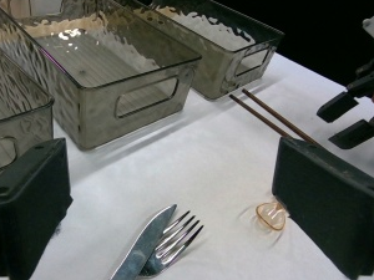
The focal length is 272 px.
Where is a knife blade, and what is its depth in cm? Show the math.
Position in the image: (142, 248)
Opposite edges: (134, 239), (152, 251)
Size in the image = √((152 - 134)² + (251 - 239)²) = 22 px
Actual size ≈ 1.6 cm
Depth = focal length × actual size / size in the image = 272 × 1.6 / 22 = 19.8 cm
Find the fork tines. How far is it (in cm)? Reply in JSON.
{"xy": [173, 238], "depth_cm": 22.0}
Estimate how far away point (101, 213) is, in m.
0.225
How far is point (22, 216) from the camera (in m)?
0.066
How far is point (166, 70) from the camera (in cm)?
27.1
